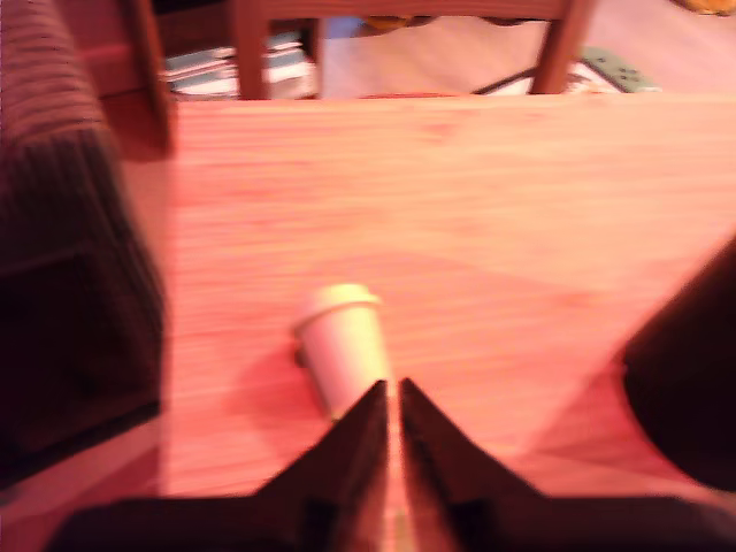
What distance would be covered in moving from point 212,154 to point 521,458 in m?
0.209

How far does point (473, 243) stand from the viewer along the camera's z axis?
0.261m

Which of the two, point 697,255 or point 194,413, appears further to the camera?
point 697,255

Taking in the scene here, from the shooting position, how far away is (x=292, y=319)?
8.78 inches

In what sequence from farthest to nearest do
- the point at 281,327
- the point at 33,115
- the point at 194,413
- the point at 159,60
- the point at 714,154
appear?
the point at 159,60 > the point at 33,115 > the point at 714,154 > the point at 281,327 > the point at 194,413

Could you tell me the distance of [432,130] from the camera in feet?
1.011

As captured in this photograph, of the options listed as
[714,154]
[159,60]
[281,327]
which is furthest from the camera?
[159,60]

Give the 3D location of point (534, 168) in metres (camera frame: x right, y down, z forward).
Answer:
(0.093, -0.064, 0.299)

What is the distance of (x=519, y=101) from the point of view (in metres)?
0.335

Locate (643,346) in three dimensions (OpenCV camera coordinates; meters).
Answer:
(0.112, 0.027, 0.215)

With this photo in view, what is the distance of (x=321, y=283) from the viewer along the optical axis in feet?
0.772

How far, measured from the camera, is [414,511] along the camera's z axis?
0.100m

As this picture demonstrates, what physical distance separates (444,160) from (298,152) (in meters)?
0.082

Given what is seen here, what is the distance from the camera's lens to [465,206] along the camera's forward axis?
0.903 feet

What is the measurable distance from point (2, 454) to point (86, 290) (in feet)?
1.285

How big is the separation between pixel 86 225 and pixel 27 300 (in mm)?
128

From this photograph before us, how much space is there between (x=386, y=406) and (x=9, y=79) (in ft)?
1.719

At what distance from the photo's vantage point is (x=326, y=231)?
253 millimetres

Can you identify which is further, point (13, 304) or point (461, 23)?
point (461, 23)

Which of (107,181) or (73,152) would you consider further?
(107,181)

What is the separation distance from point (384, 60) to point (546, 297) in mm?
1501

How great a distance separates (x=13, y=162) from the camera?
0.448m

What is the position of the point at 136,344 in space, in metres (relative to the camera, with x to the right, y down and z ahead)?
(-0.328, 0.090, 0.728)
